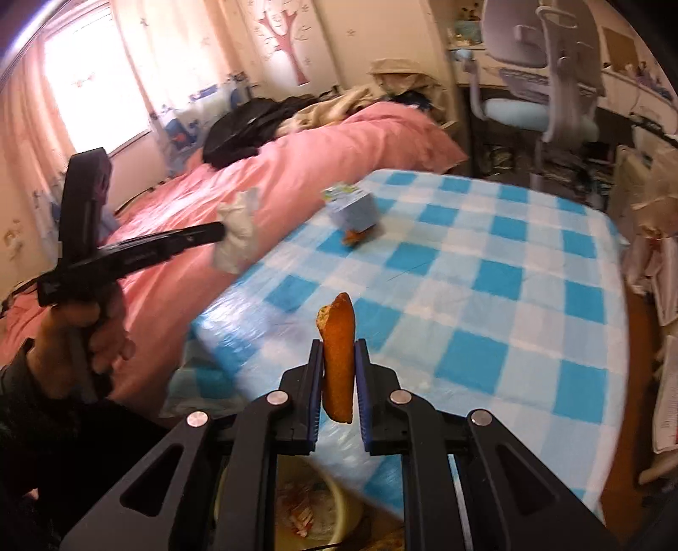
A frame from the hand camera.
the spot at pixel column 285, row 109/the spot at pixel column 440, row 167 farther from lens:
the spot at pixel column 285, row 109
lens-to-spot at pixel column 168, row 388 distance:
32 cm
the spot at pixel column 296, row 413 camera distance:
7 cm
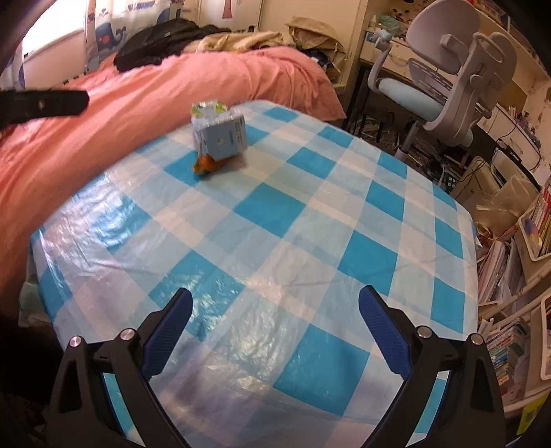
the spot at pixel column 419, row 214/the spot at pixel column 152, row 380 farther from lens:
the spot at pixel column 419, row 214
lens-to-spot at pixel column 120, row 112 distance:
22 cm
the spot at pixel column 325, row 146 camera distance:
31 cm
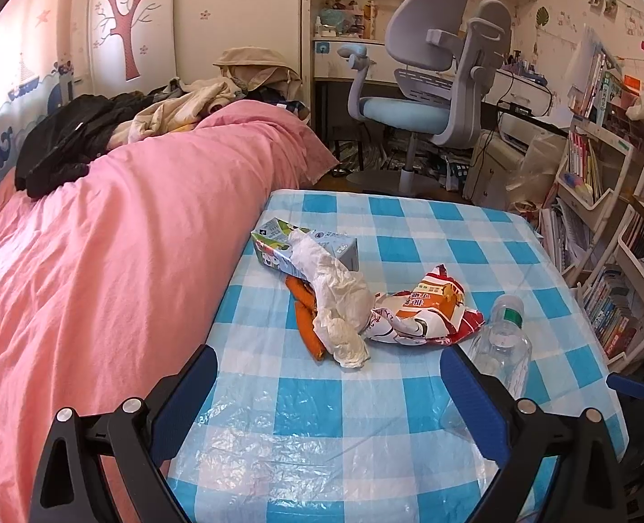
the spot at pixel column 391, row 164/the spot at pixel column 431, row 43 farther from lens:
the spot at pixel column 391, row 164
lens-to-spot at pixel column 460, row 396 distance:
9 cm
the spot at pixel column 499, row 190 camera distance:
102 cm
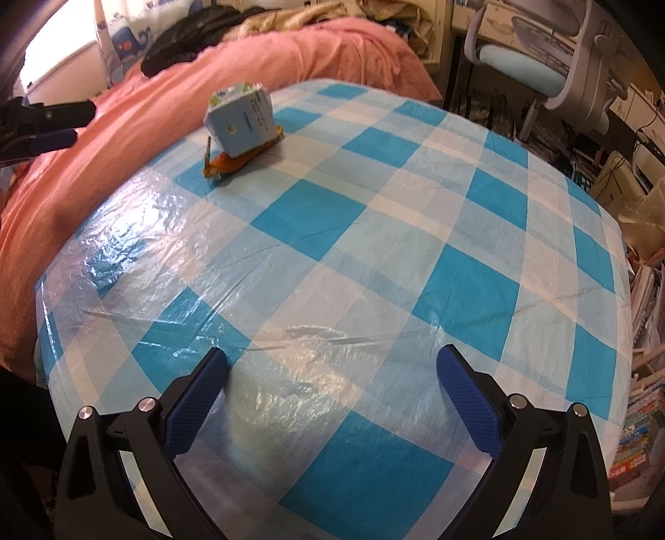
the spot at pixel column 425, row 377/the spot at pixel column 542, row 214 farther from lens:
the spot at pixel column 542, row 214
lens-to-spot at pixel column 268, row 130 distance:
17 cm
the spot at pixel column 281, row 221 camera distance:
16 cm
